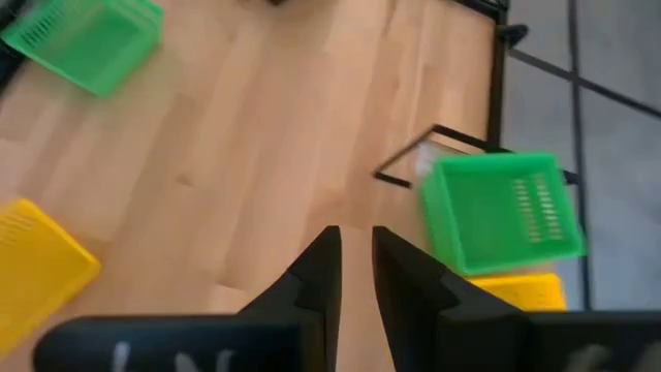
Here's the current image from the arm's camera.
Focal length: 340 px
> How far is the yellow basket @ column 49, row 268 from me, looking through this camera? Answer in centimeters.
I'd say 38.5 cm.
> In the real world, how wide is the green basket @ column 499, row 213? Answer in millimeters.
Approximately 114 mm.
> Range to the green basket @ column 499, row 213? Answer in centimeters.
Maybe 39.0 cm.
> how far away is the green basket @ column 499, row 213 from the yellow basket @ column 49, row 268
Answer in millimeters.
Best guess: 527 mm.
